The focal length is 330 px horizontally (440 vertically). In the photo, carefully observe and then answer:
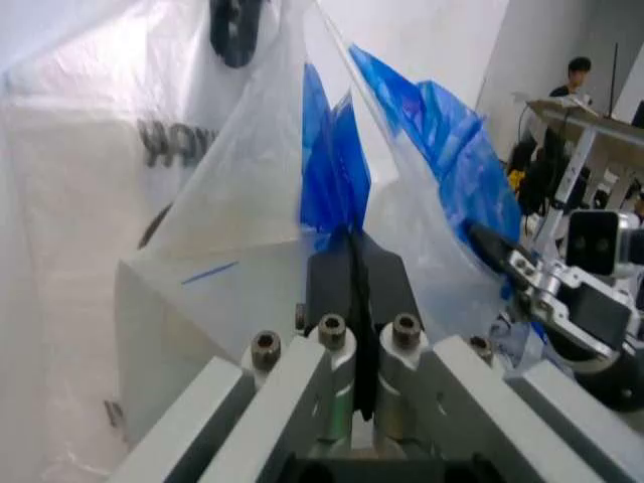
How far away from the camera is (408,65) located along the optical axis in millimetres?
454

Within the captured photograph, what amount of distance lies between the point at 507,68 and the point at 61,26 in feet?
12.709

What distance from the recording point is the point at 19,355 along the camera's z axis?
10.48 inches

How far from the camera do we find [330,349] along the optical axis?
0.084 meters

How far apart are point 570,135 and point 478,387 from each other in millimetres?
1946

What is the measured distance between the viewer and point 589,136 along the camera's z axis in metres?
1.367

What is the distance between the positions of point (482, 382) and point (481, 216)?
0.228 meters

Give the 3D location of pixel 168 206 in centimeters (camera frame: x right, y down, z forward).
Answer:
(-10.9, -2.1, 23.3)

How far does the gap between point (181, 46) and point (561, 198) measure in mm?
1700

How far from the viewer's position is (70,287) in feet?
0.765

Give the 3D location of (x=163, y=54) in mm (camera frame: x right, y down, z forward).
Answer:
(-109, -99, 224)

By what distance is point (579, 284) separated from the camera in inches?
9.69

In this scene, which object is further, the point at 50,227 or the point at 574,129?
the point at 574,129

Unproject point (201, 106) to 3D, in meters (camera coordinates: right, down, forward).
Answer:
(-0.089, -0.077, 0.242)

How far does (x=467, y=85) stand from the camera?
57.1 centimetres

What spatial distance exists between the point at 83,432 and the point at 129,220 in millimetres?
130

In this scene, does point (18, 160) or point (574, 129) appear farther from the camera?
point (574, 129)

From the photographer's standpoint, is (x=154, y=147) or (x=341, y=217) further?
(x=154, y=147)

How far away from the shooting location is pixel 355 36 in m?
0.380

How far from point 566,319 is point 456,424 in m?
0.241

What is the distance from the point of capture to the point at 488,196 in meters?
0.264

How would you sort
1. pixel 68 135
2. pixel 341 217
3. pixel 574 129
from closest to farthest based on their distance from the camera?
1. pixel 341 217
2. pixel 68 135
3. pixel 574 129

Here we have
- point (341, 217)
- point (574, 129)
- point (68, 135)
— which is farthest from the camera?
point (574, 129)
